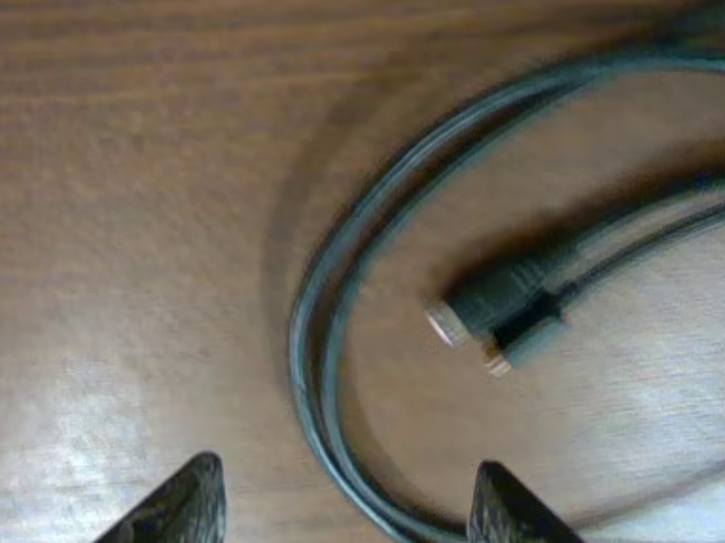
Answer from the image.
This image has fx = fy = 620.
[request] Length of the straight line joining point 161,55 and point 254,481 (cm)? No need to be exact.
[reply] 14 centimetres
[request] Point 254,481 — depth (cm)? No need to be exact.
[reply] 21 centimetres
[request] I'm trying to tell which is farther from the camera, point 718,364 or point 693,120.
[reply] point 718,364
[request] Can you tell how far point 176,409 is from the camera (cm)? No need to be exact.
[reply] 20 centimetres
[request] Checking: how far is point 521,277 from my camera right now (cm)? No need to be exact.
[reply] 18 centimetres
[request] please estimate depth for point 161,55
[cm] No need to be exact.
[reply] 16 centimetres
